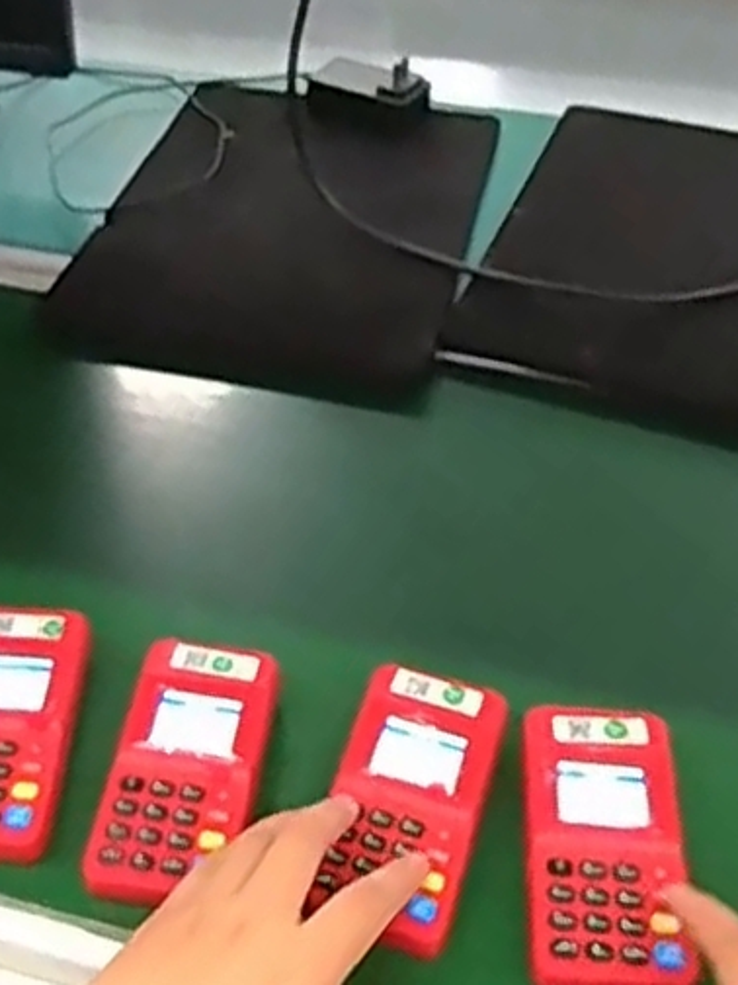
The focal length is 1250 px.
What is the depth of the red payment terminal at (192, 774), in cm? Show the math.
Edges: (227, 647), (146, 907)
Real size ≈ 11.9 cm
Apparent size = √((227 - 146)² + (907 - 647)²) = 272 px
Depth = focal length × real size / apparent size = 1250 × 11.9 / 272 = 54.7 cm
